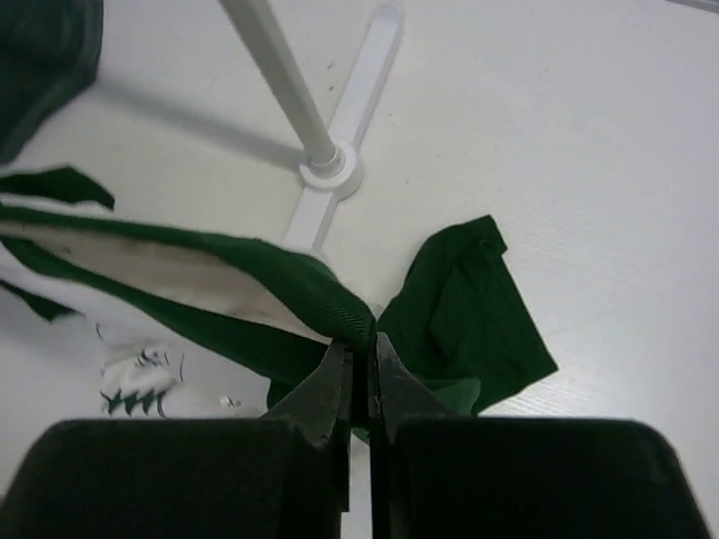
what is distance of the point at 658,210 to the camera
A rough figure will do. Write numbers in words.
Forty centimetres.
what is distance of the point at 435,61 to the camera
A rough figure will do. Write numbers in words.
Forty-six centimetres.
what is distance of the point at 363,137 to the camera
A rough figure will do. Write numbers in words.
Forty-four centimetres.
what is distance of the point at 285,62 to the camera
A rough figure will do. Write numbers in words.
Twenty-seven centimetres.
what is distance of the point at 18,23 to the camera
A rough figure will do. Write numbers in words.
Fifty-one centimetres.
